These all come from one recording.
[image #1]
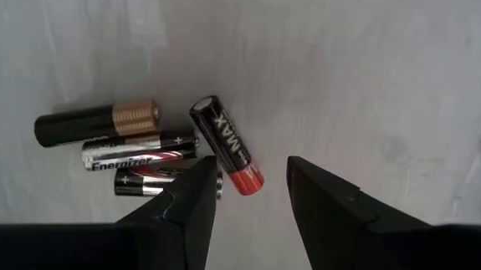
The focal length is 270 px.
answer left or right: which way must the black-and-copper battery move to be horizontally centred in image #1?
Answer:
right
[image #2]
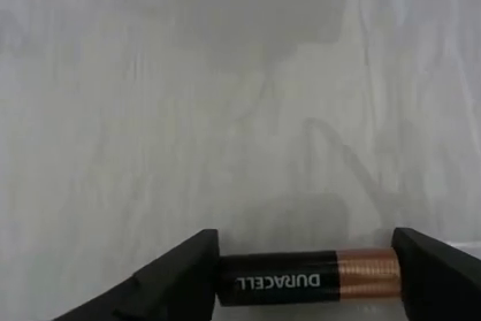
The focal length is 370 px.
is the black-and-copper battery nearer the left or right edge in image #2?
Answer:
right
